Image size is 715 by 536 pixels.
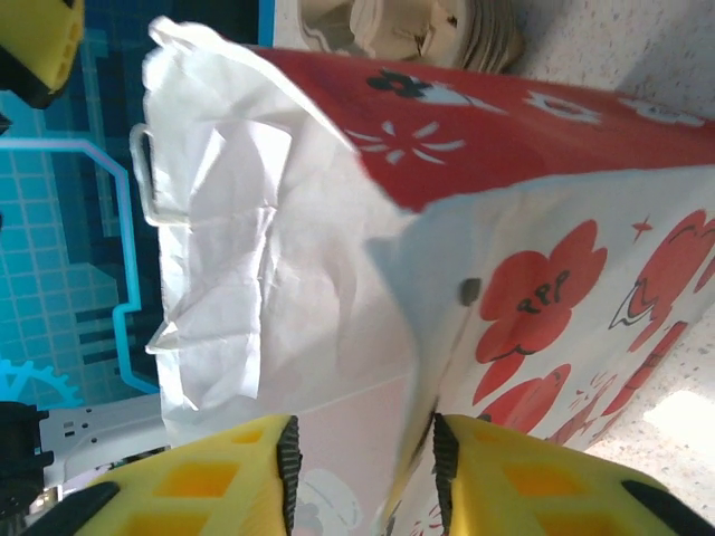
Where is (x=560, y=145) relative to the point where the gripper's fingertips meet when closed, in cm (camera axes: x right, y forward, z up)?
(4.7, 1.2, 6.5)

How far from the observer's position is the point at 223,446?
2.94 inches

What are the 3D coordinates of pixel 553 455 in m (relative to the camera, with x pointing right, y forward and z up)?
(0.031, 0.070, -0.029)

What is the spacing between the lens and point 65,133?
0.610 meters

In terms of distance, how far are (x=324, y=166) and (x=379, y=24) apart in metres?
0.183

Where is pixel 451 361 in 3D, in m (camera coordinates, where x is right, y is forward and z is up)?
(0.019, 0.090, -0.018)

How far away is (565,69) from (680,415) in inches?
9.08

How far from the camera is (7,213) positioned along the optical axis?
611 mm

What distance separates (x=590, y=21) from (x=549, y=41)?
28 millimetres

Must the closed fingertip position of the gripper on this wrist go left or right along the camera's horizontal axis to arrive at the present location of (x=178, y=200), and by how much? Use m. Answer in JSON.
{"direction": "left", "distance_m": 0.067}

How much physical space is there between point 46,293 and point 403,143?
0.778 meters

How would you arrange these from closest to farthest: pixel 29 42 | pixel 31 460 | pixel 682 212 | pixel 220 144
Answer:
1. pixel 682 212
2. pixel 220 144
3. pixel 29 42
4. pixel 31 460

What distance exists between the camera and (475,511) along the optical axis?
2.61 inches

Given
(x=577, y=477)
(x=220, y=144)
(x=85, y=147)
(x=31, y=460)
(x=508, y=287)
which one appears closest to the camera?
(x=577, y=477)

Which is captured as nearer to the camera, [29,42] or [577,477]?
[577,477]

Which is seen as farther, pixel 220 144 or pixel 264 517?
pixel 220 144

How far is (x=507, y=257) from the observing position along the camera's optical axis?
0.273ft

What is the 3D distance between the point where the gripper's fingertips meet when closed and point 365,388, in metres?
0.203

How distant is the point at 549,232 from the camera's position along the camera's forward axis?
88 mm

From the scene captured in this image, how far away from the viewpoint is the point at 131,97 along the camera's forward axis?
0.636m

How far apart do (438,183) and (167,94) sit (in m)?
0.102

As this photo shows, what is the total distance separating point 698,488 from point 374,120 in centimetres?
30.6

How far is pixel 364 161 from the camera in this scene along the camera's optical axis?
76mm

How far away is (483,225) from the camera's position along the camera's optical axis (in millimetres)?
75

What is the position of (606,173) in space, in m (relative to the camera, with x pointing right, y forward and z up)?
(0.053, 0.094, 0.021)

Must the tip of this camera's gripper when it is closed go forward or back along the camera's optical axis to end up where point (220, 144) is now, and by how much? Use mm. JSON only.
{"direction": "forward", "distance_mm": 60}

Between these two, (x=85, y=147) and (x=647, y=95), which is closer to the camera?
(x=647, y=95)
